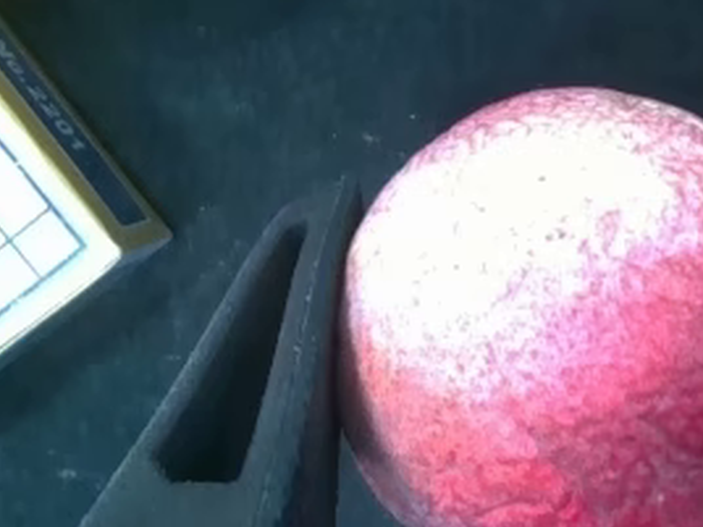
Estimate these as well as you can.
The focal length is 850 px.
The range from the camera to the point at column 381, row 116 is 145 mm.
Judging by eye, the peach @ column 604, row 344 is 88 mm from the camera.
Measured from the camera, the point at column 318, row 153 is 149 mm away.
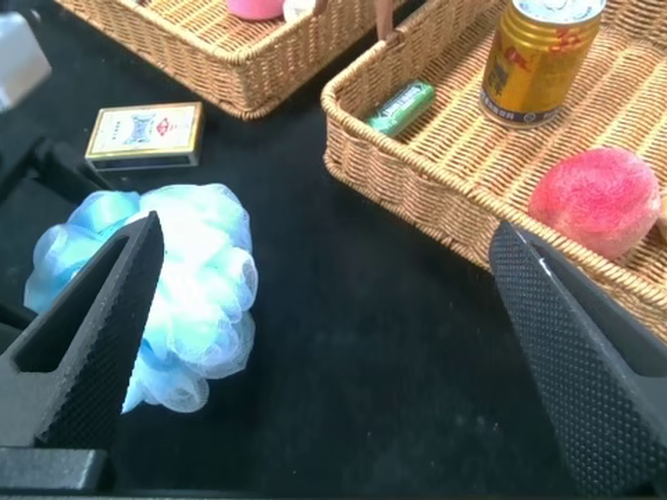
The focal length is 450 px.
The range from the camera to the small card box @ column 145, row 131 is 382 mm.
Judging by eye, the pouf @ column 199, row 285 is 229 mm from the camera.
Measured from the camera, the point at column 317, row 67 is 432 mm away.
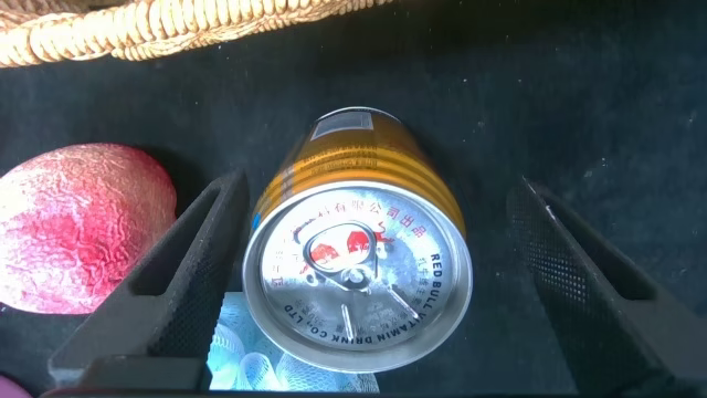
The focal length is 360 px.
The range from the camera to the gold drink can @ column 356, row 244 is 89 mm.
Judging by eye, the point at column 654, row 62 is 145 mm from the camera.
Measured from the camera, the point at column 70, row 171 is 128 mm away.
